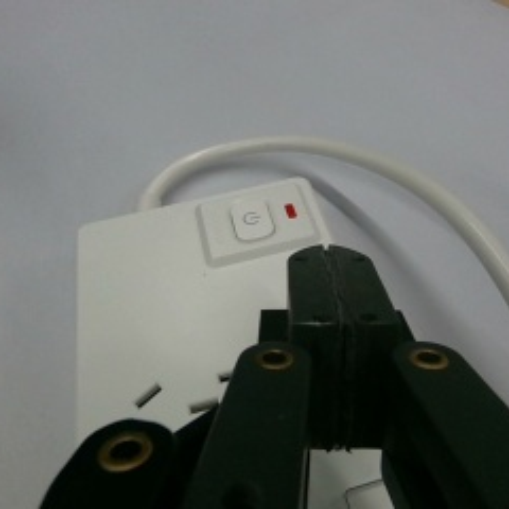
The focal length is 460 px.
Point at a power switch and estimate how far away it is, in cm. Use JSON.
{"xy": [251, 215], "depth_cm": 15.6}
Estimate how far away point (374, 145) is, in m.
0.215
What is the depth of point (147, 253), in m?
0.152
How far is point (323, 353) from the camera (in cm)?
7.9
